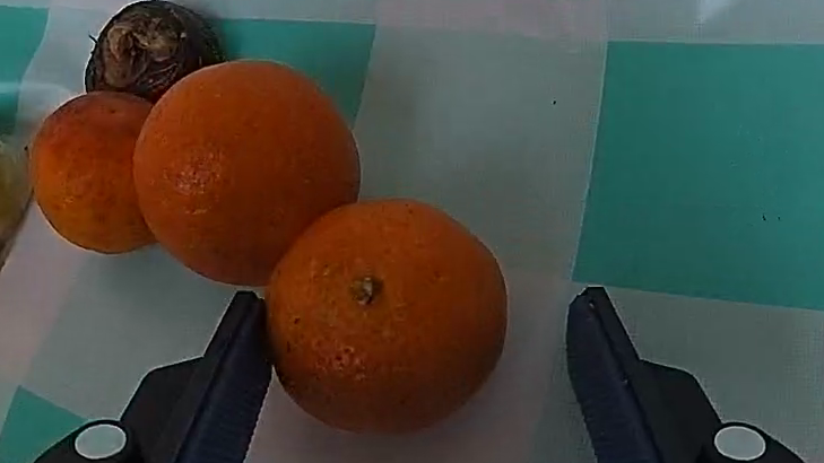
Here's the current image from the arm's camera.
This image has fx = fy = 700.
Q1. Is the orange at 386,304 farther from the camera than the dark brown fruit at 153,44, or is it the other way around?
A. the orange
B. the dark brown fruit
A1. B

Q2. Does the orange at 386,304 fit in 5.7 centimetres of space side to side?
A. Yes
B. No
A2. A

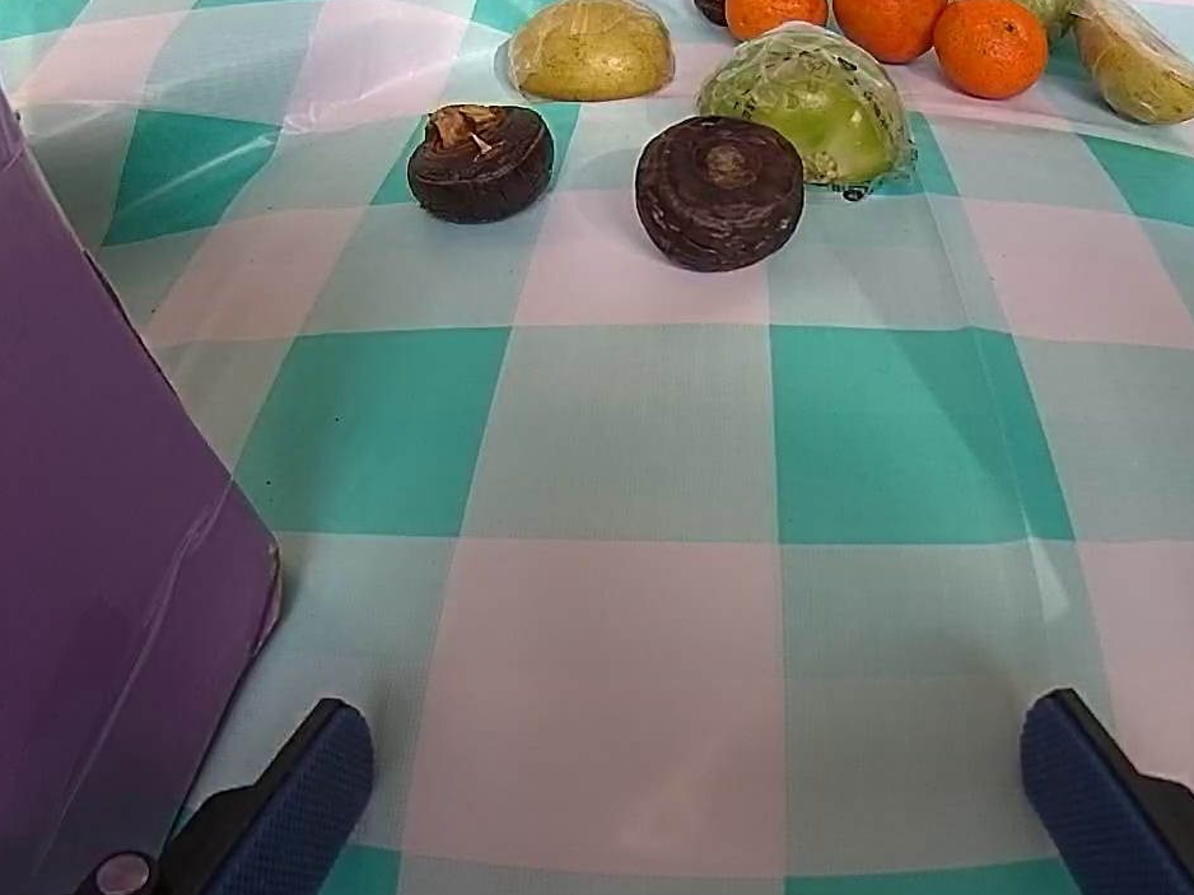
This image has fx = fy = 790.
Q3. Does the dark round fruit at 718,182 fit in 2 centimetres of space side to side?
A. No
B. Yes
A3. A

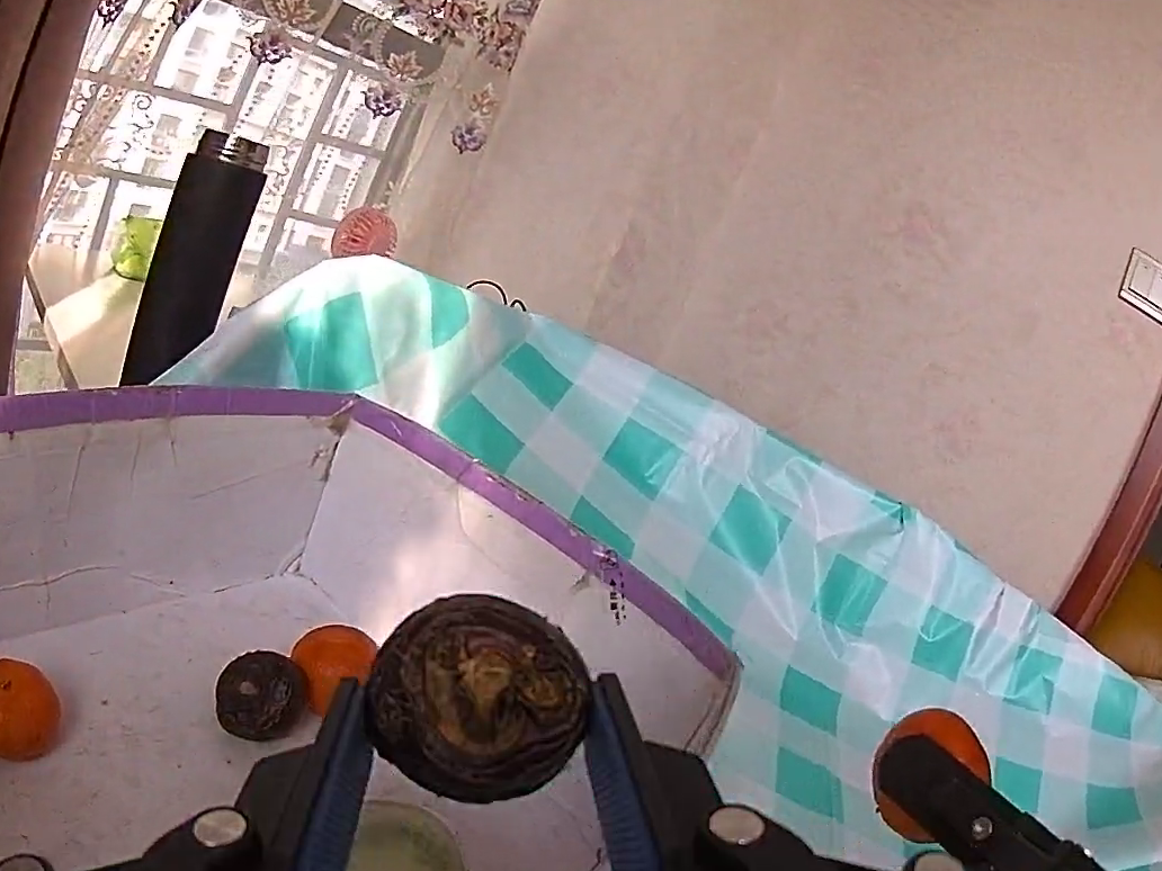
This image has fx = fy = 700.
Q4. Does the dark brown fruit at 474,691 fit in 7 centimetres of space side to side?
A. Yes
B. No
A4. A

